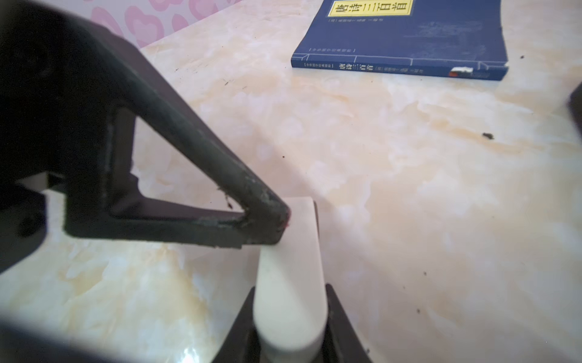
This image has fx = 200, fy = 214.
The spot at (x=179, y=137) is at a depth of 6.0 centimetres.
The depth at the spot at (x=109, y=21) is 36.1 centimetres.
The estimated depth of the spot at (x=174, y=290) from the camera is 11.3 centimetres.
Comparing how far the spot at (x=265, y=216) and the spot at (x=246, y=275) are from the camera, the nearer is the spot at (x=265, y=216).
The estimated distance from the spot at (x=485, y=165) to the spot at (x=179, y=137) is 16.6 centimetres.
